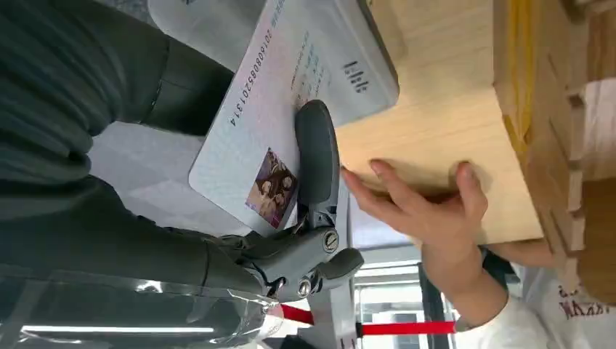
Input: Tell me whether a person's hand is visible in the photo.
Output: Yes, a person's hand is visible.
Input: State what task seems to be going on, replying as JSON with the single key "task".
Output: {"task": "holding a pale card with a robotic gripper"}
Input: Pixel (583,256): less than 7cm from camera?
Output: No.
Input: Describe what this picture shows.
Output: A dark robotic gripper holds a pale card with a small photo and a long number printed on it, near a wooden surface where a person's hand is resting.
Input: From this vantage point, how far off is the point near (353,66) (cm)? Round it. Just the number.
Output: 17
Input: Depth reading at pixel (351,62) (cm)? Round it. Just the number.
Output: 16
